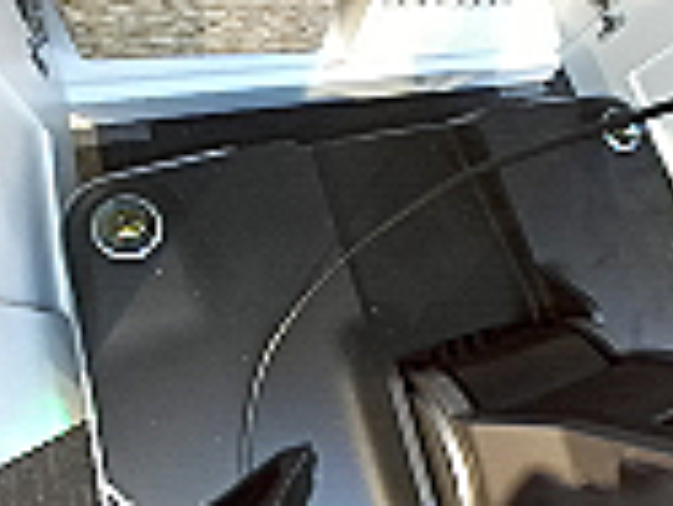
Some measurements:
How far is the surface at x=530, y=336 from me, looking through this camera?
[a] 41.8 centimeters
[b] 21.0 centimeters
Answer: [a]
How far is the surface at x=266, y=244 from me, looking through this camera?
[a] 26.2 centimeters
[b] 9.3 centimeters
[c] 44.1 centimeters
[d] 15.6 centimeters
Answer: [c]
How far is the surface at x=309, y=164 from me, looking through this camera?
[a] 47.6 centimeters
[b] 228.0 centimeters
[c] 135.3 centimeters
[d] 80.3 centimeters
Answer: [a]
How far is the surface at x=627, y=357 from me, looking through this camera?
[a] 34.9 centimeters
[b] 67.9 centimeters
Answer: [a]
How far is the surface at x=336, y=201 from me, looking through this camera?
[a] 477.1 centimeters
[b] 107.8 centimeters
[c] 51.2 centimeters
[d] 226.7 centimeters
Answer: [c]
